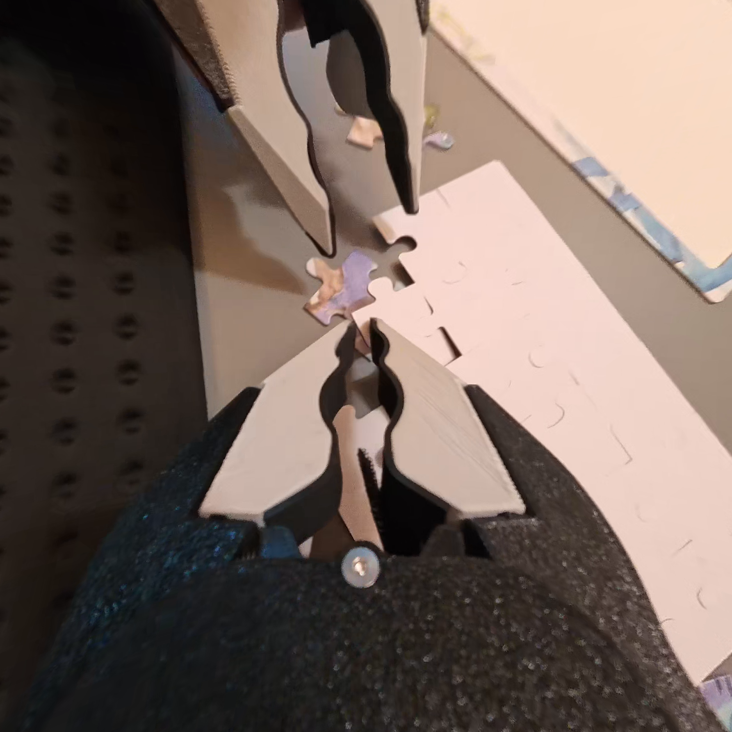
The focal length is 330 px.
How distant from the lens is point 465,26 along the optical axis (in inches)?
8.59

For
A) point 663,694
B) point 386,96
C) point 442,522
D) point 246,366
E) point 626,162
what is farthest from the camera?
point 626,162

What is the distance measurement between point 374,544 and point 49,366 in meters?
0.161

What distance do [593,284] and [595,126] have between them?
11.1 centimetres

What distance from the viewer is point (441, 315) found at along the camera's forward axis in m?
0.182

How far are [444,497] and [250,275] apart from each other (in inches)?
6.19

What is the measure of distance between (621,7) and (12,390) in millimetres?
433

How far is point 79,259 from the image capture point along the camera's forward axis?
15.1 cm

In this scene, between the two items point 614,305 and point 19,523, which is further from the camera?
point 614,305

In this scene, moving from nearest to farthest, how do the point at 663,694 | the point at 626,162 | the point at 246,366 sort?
1. the point at 663,694
2. the point at 246,366
3. the point at 626,162

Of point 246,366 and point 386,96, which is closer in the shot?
point 386,96

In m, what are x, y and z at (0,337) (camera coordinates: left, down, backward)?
(0.156, -0.012, -0.140)

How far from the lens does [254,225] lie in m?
0.184

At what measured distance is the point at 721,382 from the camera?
18.4 cm

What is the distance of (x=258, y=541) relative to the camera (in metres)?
0.061

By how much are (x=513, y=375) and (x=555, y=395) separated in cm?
2.4

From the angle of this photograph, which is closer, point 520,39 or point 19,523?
point 19,523

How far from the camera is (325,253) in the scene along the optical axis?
15.2 centimetres

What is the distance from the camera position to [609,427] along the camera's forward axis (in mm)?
176

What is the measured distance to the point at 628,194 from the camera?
0.202 metres

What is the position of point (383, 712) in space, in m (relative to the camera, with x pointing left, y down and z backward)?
(-0.002, 0.040, -0.040)

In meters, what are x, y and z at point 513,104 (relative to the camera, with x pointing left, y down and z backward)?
(-0.096, -0.170, -0.209)

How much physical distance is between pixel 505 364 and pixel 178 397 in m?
0.165
